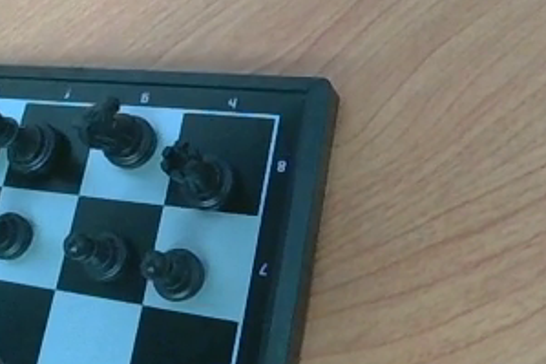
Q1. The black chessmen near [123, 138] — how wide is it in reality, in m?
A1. 0.015 m

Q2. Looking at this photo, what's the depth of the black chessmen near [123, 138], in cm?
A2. 22.3 cm

